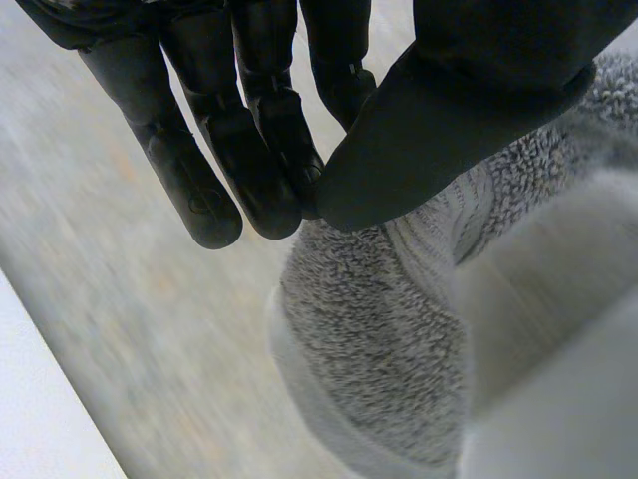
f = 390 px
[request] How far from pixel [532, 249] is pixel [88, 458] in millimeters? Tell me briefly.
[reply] Somewhere around 653 mm.
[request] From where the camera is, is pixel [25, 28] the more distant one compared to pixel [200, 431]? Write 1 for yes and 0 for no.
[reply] 1
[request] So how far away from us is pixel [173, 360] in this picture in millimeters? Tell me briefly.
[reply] It's about 539 mm away.
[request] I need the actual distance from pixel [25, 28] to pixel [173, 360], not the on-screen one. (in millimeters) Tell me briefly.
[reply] About 566 mm.
